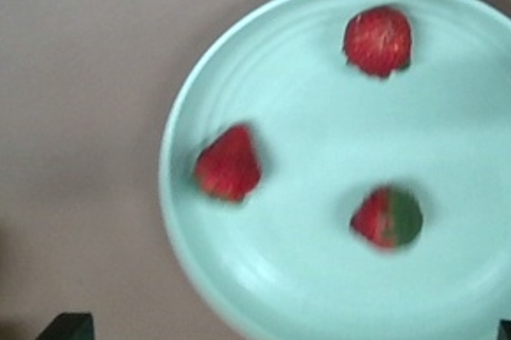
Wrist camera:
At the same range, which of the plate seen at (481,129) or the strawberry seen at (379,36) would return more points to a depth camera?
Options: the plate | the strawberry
the plate
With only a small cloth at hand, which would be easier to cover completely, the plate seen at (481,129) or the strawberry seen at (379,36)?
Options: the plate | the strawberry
the strawberry
